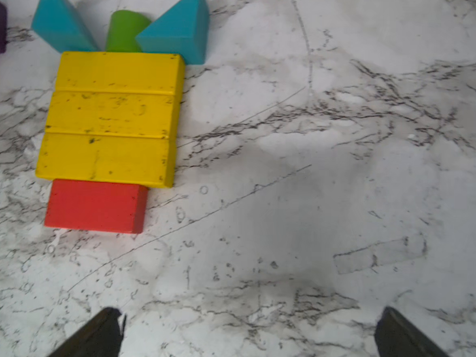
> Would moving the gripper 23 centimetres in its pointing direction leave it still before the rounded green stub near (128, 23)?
no
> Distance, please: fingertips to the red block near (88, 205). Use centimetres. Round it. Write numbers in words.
fourteen centimetres
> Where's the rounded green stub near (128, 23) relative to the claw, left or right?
left
